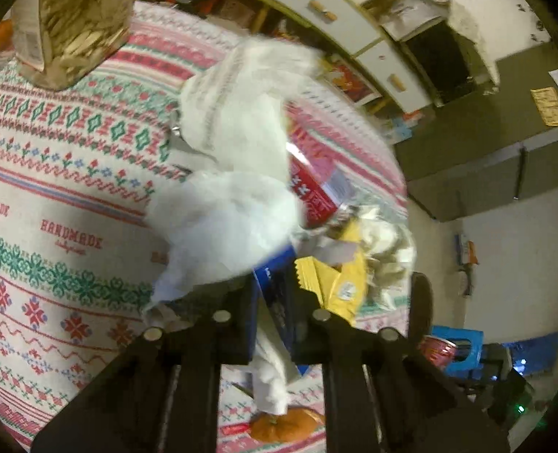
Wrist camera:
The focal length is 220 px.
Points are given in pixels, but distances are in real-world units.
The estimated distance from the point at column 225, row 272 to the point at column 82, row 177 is 9.6cm.
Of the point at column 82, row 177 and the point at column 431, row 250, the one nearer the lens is the point at column 82, row 177.
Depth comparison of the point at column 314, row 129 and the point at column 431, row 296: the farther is the point at column 431, row 296.
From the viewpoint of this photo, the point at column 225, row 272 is 8.1cm away.
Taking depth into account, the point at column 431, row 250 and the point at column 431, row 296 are 115.1cm apart.
